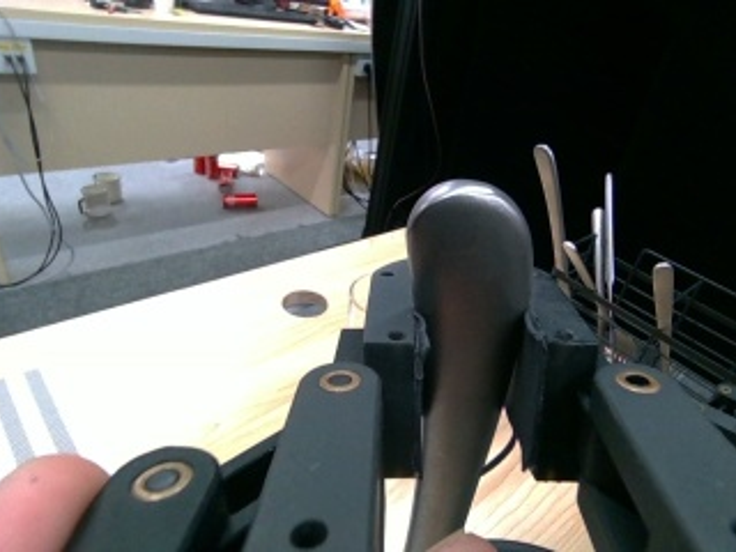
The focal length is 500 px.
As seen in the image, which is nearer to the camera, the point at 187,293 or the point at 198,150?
the point at 187,293

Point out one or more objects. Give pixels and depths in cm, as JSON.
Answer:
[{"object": "metal utensil", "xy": [468, 334], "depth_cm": 8.9}]

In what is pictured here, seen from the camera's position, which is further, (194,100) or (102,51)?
(194,100)

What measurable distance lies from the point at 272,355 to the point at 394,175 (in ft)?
4.21

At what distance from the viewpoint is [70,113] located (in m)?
1.42

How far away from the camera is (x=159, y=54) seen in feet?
4.86

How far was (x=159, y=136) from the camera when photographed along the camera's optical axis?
5.276ft

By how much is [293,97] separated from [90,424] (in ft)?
5.32

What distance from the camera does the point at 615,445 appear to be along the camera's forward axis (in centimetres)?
6.2

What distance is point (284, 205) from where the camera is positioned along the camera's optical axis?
224.5cm

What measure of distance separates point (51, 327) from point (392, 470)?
49.0cm

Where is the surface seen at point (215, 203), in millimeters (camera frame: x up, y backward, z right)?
(307, -2181, -642)

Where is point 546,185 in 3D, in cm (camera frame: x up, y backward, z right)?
(7.2, -38.6, 14.2)

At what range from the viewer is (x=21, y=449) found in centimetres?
37.1

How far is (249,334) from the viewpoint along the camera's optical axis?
503mm

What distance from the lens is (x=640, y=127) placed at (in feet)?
3.60

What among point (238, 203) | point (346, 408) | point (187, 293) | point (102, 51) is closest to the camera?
point (346, 408)

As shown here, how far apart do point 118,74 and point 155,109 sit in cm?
13.5
